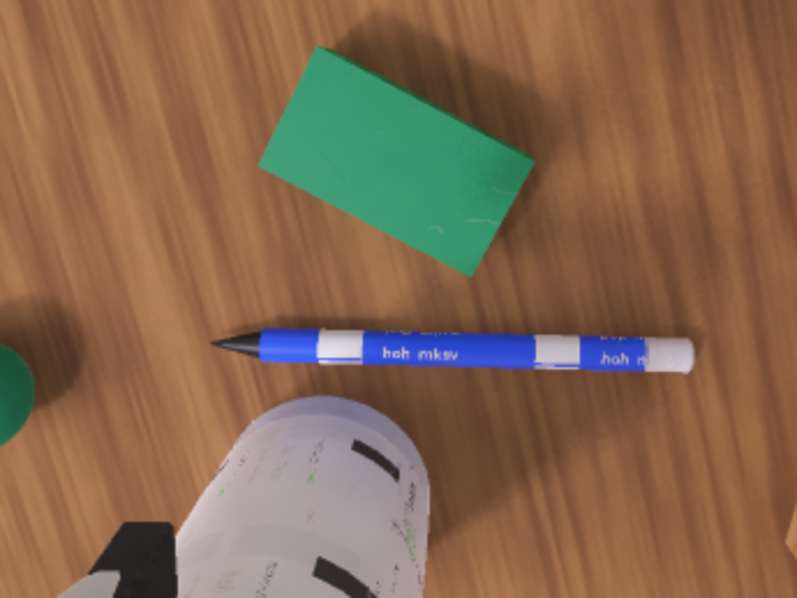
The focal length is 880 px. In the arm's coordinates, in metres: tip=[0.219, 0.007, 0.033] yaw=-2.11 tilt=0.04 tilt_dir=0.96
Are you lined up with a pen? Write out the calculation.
Pen: at (465, 349)
Going straight down, the gripper lands at: (484, 341)
Offset right in the image ~ -0.006 m
Offset up in the image ~ -0.002 m
Image right, in the arm's axes = (cos(yaw), sin(yaw)) = (cos(-2.11), sin(-2.11)) = (-0.513, -0.858)
Image up, in the arm's axes = (-sin(yaw), cos(yaw)) = (0.858, -0.513)
Move = offset right * image right + offset up * image up = -0.006 * (-0.513, -0.858) + (-0.002) * (0.858, -0.513) = (0.001, 0.006) m
Goal = tip + move = (0.219, 0.007) + (0.001, 0.006) = (0.220, 0.013) m
Length of the move = sqrt(0.001**2 + 0.006**2) = 0.006 m
Lined up (within 0.02 m)? 0.006 < 0.02, so yes
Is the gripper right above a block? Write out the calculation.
Block: at (396, 160)
Going straight down, the gripper lands at: (484, 341)
Offset right in the image ~ -0.024 m
Offset up in the image ~ 0.056 m
Image right, in the arm's axes = (cos(yaw), sin(yaw)) = (cos(-2.11), sin(-2.11)) = (-0.513, -0.858)
Image up, in the arm's axes = (-sin(yaw), cos(yaw)) = (0.858, -0.513)
Move = offset right * image right + offset up * image up = -0.024 * (-0.513, -0.858) + 0.056 * (0.858, -0.513) = (0.060, -0.008) m
Goal = tip + move = (0.219, 0.007) + (0.060, -0.008) = (0.279, -0.001) m
Length of the move = sqrt(0.060**2 + (-0.008)**2) = 0.061 m
Lined up (within 0.02 m)? 0.061 >= 0.02, so no
